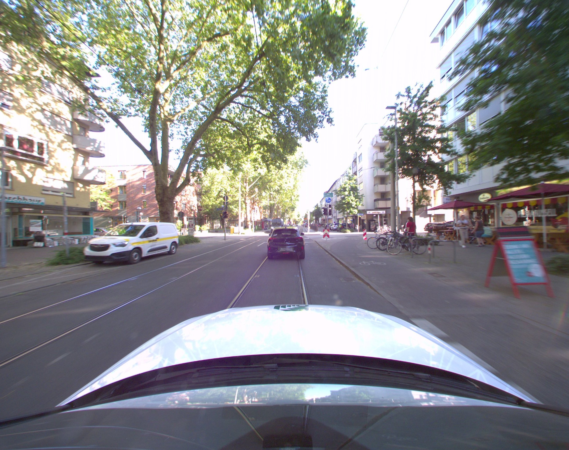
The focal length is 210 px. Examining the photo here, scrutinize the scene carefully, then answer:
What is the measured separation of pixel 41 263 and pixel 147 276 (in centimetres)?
711

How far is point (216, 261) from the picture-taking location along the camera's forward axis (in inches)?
357

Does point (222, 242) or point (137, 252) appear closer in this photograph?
point (137, 252)

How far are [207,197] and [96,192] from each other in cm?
2152

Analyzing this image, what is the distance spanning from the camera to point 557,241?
10.0m

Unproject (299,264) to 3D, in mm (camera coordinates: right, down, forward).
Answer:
(418, 1556, 8250)

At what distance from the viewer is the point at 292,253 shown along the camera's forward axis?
9.30 m

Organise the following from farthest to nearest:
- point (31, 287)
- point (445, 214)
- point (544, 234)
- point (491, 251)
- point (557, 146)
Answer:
point (445, 214), point (544, 234), point (557, 146), point (31, 287), point (491, 251)

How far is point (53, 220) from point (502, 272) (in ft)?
104

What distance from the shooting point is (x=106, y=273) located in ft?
23.7

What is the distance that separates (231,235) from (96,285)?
26.3 metres

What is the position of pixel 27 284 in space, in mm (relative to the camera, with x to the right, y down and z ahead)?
(-7395, 1701, 6043)

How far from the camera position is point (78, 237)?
18.9 meters

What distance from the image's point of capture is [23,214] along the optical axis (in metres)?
15.6

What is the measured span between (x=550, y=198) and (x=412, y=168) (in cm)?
650

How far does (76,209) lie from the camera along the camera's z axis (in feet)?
60.8

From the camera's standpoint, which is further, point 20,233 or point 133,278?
point 20,233

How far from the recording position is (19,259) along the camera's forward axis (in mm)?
10095

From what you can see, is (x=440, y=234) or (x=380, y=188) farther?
(x=380, y=188)

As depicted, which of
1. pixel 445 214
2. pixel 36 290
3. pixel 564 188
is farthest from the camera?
pixel 445 214

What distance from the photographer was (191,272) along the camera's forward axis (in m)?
7.13

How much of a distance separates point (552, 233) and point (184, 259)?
54.7ft

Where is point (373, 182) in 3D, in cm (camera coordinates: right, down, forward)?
(1503, -718, 3741)
